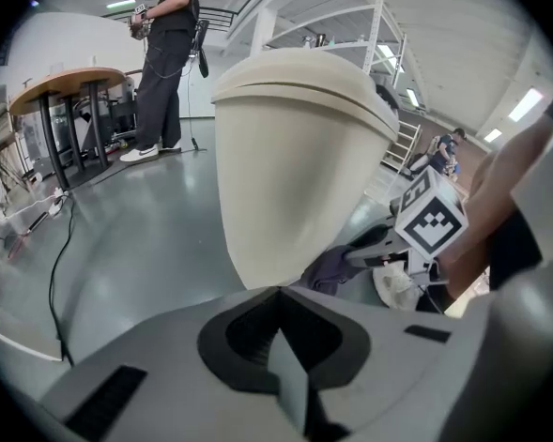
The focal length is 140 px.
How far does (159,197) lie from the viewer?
1.783 feet

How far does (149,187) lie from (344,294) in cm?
97.7

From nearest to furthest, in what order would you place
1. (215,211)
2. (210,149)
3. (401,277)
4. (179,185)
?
1. (401,277)
2. (215,211)
3. (179,185)
4. (210,149)

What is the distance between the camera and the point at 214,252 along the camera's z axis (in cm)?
39.6

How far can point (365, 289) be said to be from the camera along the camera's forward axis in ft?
1.226

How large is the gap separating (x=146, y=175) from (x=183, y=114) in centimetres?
512.2

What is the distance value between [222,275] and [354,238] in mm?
328

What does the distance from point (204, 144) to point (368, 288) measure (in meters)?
1.787

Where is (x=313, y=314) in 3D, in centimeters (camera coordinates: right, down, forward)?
(2.2, 5.6, 7.4)

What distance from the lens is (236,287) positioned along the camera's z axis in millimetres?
331

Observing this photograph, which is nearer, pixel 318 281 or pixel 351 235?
pixel 318 281

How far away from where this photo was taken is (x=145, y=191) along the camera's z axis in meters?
0.556

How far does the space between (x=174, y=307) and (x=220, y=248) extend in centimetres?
20.6

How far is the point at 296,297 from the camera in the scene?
9.3cm

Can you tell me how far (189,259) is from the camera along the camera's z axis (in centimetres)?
36.2

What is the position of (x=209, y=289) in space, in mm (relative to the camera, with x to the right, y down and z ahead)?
(-165, 171, 314)

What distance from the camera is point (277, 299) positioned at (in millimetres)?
103

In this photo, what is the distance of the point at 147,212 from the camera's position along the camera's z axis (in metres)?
0.460

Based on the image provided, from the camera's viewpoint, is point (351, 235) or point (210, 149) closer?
point (351, 235)

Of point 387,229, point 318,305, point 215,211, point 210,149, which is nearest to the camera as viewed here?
point 318,305

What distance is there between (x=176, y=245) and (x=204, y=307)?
412 mm

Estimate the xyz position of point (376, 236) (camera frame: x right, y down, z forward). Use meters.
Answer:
(0.178, 0.029, 0.221)

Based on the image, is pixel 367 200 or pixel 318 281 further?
pixel 367 200
